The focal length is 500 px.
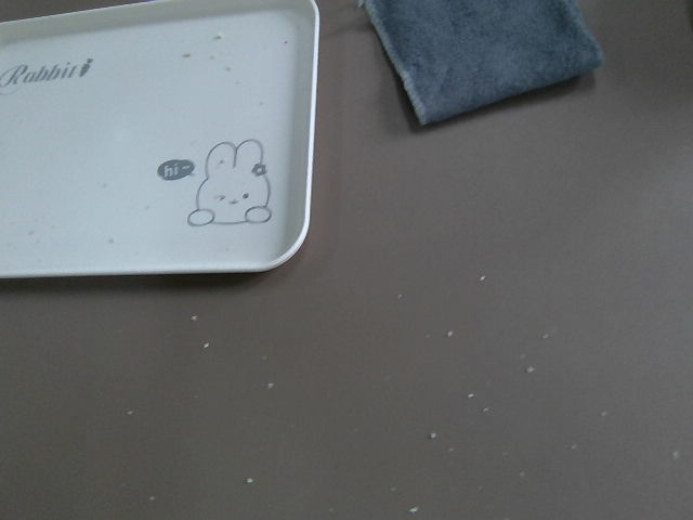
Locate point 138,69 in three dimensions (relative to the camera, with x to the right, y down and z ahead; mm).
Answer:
(-166, -149, 396)

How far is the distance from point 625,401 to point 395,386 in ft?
0.414

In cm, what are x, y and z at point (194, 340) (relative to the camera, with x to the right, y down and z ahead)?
(-10.0, 5.4, 32.7)

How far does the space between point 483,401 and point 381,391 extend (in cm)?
5.9

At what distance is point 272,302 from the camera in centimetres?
32.5

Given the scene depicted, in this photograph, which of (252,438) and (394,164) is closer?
(252,438)

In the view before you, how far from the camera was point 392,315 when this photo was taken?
0.309 metres

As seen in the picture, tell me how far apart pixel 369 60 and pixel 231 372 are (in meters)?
0.238

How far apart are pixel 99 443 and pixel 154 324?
81 mm

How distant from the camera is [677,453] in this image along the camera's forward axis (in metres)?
0.264

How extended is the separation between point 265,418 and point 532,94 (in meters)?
0.271

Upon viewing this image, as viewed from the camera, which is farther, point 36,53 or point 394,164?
point 36,53

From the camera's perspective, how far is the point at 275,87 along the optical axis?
36.9 cm

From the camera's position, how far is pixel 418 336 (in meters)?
0.303

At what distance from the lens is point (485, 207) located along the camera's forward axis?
318 millimetres

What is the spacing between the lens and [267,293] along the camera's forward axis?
1.073ft

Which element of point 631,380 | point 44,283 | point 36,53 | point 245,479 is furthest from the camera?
point 36,53

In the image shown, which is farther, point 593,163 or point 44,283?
point 44,283

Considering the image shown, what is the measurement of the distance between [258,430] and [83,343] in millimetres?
138

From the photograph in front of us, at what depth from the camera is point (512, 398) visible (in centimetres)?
28.5

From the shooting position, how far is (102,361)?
334 millimetres

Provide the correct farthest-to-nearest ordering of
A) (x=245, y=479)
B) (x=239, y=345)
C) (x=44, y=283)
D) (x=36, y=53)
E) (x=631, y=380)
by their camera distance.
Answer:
(x=36, y=53), (x=44, y=283), (x=239, y=345), (x=245, y=479), (x=631, y=380)

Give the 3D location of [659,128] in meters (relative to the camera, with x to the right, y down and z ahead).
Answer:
(0.196, -0.081, 0.313)
